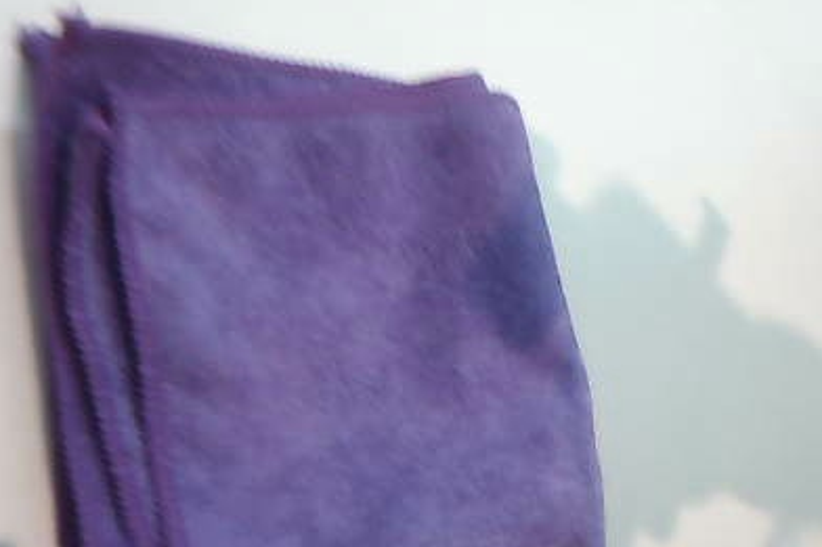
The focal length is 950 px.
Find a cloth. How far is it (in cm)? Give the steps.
Position in the image: (321, 418)
Opposite edges: (49, 365), (572, 325)
Size in pixels = sqrt((572 - 49)^2 + (365 - 325)^2) = 525 px
Real size: about 14.5 cm
Depth = focal length * real size / size in pixels = 950 * 14.5 / 525 = 26.2 cm
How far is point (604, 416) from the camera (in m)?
0.34
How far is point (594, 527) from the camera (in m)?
0.27
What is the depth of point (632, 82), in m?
0.38
